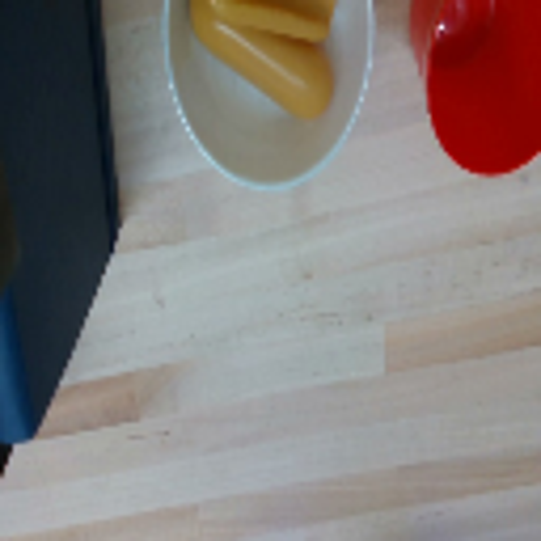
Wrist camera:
Is the surface at (424, 23) nearer to the camera than the surface at (420, 462), or the other way round?

The surface at (424, 23).

Work out how far the surface at (454, 437) is from the camera's viewpoint. (in cm)

About 43.1 centimetres.

How far does the surface at (361, 166) lie from the point of view of this shot in cm?

About 34.5 centimetres.

